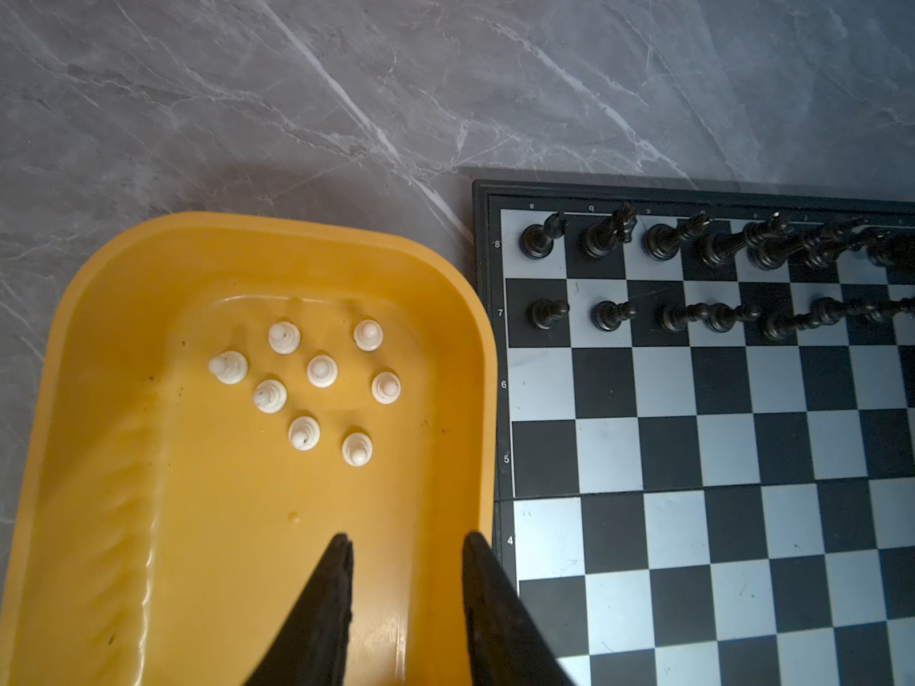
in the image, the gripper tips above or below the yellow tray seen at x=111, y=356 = Below
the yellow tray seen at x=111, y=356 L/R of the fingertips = Left
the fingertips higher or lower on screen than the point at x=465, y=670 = Higher
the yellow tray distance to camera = 15.9 cm
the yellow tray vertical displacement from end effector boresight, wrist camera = 1.0 cm up
